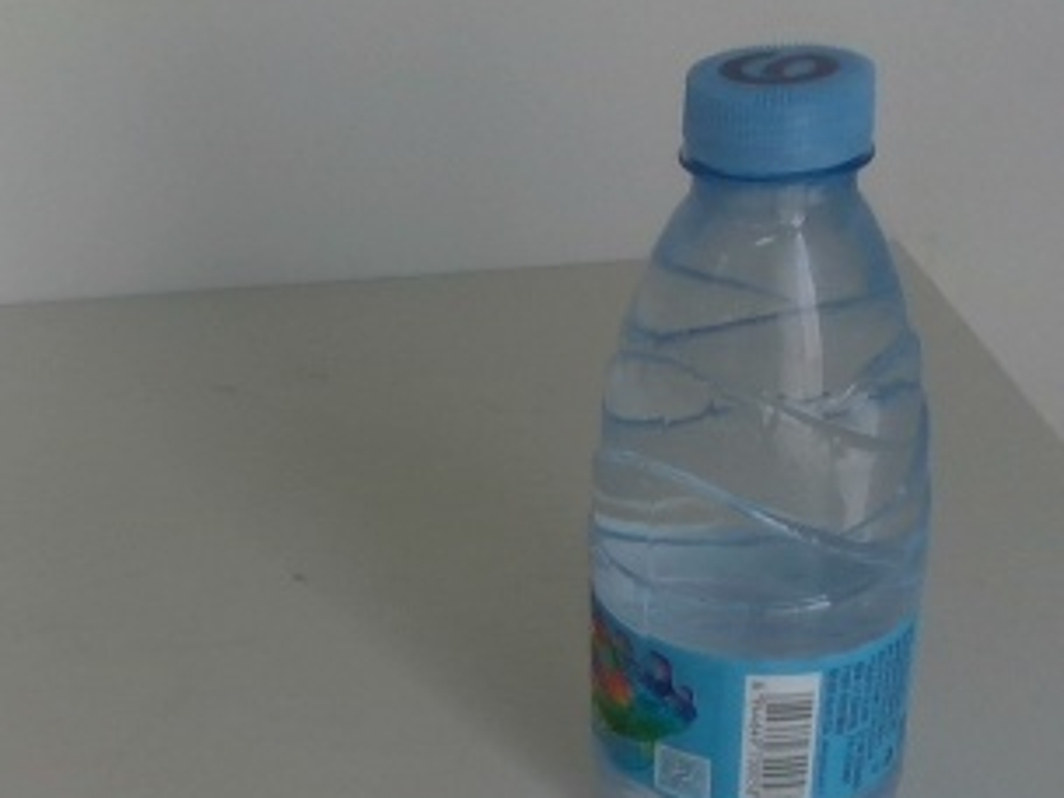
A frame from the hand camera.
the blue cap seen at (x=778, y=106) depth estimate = 26.4 cm
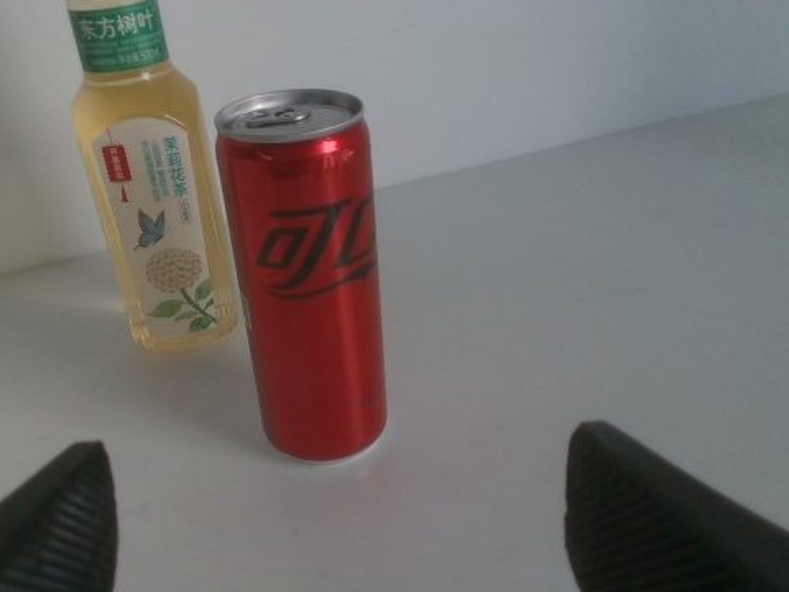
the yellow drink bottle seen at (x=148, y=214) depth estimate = 36.4 cm
